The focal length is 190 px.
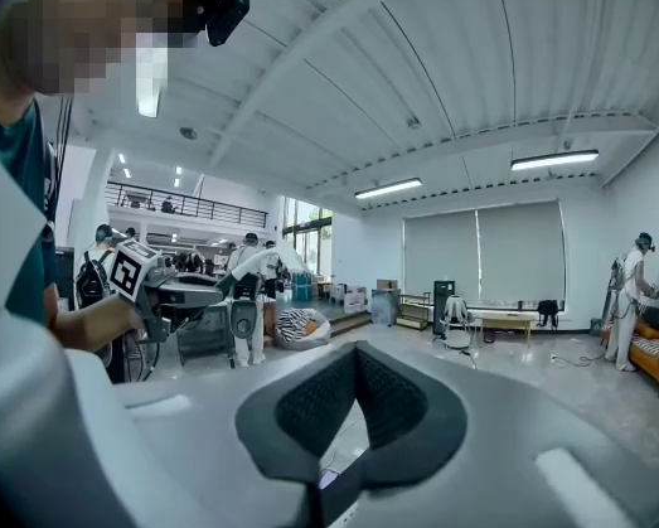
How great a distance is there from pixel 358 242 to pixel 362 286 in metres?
1.239

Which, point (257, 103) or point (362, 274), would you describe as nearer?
point (257, 103)

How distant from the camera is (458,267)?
3.683 metres

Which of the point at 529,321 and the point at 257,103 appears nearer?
the point at 257,103

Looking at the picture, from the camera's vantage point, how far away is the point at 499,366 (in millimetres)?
1819

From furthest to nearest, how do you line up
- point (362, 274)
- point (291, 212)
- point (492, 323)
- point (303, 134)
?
point (291, 212) > point (362, 274) > point (492, 323) > point (303, 134)

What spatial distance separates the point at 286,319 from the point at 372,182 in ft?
9.569

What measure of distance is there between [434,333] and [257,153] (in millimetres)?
4447

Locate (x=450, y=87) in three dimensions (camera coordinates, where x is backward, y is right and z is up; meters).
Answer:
(-1.119, 1.066, 1.627)

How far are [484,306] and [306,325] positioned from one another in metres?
3.670

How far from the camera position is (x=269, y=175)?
3.258 metres

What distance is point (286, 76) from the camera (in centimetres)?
123.4

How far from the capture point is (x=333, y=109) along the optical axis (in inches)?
64.73

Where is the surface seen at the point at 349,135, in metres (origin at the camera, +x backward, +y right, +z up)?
(-2.086, 0.216, 1.607)

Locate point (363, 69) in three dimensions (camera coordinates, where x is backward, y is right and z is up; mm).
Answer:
(-1130, 228, 1619)

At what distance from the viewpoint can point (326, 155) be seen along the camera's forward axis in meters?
2.590

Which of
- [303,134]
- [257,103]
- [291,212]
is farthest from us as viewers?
[291,212]

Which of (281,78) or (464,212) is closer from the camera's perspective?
(281,78)

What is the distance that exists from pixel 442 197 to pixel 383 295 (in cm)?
266.2

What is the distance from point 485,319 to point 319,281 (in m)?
4.698

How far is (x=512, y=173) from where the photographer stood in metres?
2.276

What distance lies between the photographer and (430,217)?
407.8 centimetres

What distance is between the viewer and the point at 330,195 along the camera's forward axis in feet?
14.116
